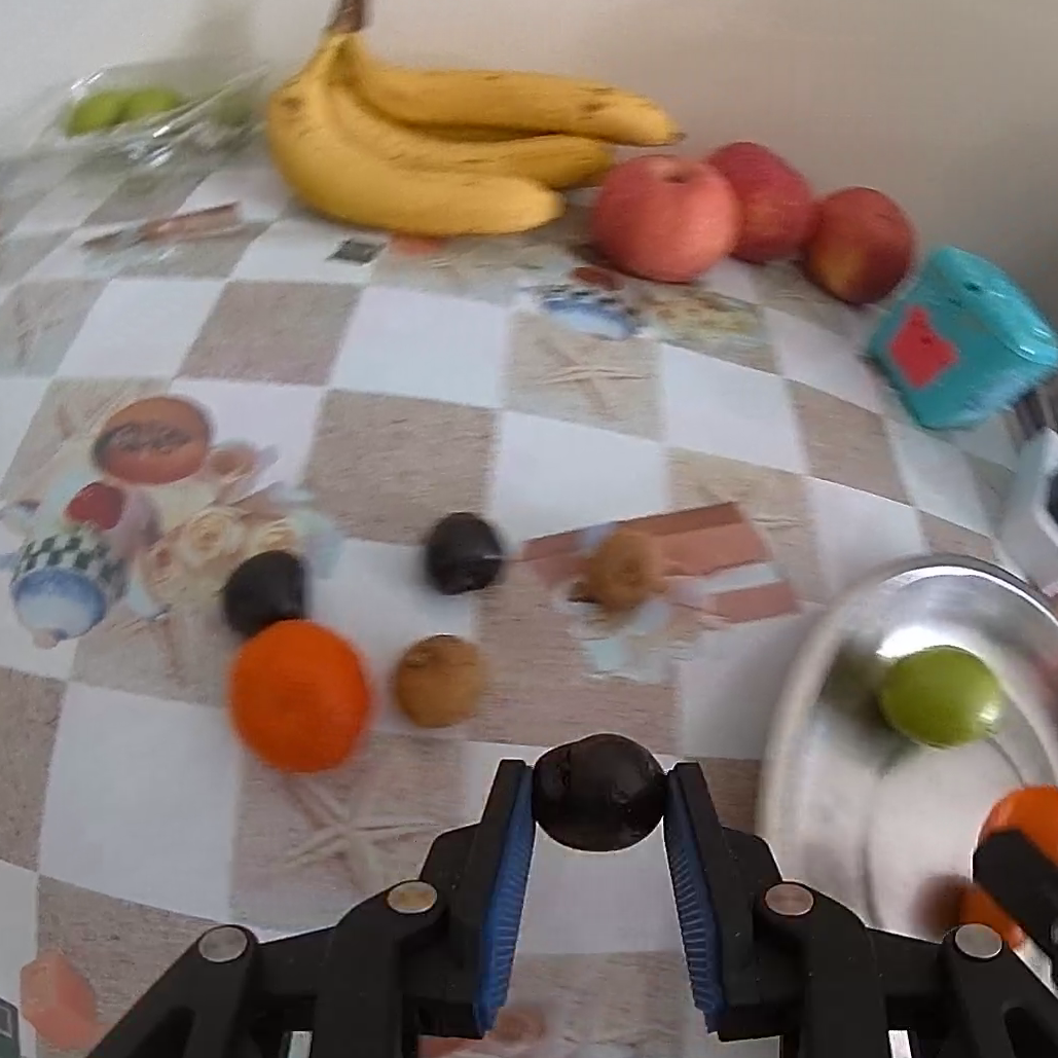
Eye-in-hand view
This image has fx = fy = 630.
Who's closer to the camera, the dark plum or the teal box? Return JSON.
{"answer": "dark plum"}
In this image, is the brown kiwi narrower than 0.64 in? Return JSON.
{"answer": false}
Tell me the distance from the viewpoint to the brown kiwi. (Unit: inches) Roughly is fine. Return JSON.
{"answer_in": 6}
